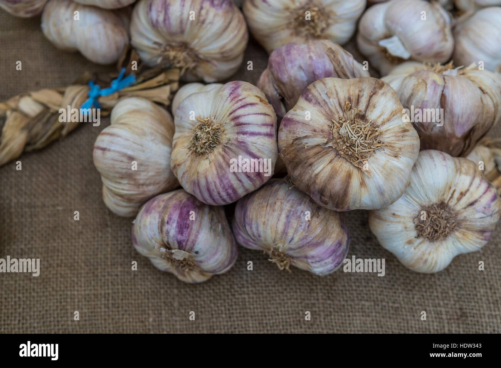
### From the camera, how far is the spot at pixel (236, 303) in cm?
31

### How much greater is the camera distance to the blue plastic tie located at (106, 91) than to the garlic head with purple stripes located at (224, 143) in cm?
6

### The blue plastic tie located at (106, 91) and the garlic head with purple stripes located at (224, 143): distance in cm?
10

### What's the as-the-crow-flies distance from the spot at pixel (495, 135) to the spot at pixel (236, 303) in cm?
17

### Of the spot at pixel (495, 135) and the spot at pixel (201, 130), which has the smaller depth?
spot at pixel (201, 130)

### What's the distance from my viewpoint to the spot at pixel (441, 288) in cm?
31

